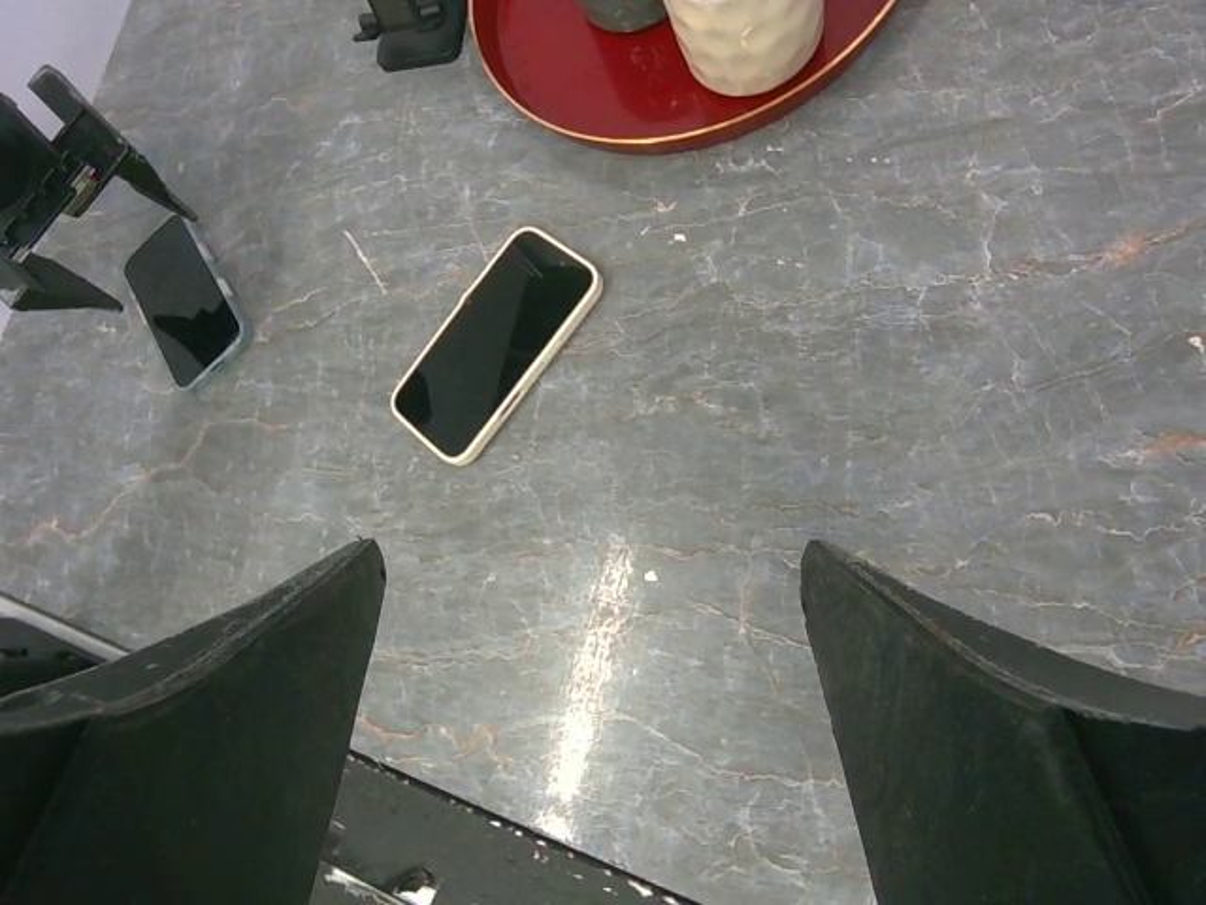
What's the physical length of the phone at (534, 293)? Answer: 15.1 centimetres
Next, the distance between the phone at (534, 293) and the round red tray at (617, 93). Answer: 14.6 centimetres
